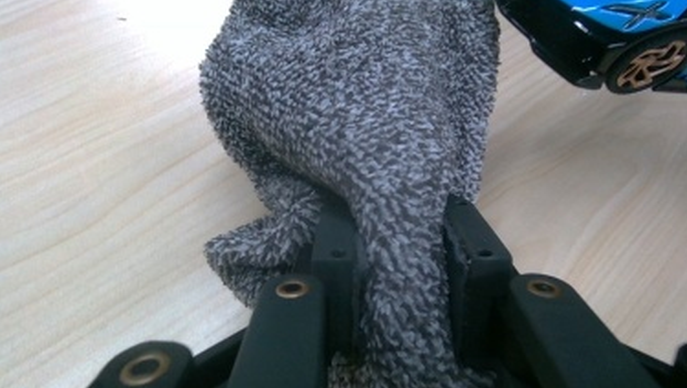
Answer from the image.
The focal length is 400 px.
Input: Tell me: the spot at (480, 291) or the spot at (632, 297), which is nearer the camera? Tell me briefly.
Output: It's the spot at (480, 291).
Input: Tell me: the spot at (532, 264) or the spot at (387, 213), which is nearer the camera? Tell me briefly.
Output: It's the spot at (387, 213).
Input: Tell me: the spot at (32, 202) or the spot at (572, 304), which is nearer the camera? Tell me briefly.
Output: It's the spot at (572, 304).
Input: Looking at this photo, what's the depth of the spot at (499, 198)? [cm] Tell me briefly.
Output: Depth: 18.3 cm.
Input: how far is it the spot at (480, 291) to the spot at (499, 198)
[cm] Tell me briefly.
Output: Roughly 13.0 cm in a straight line.
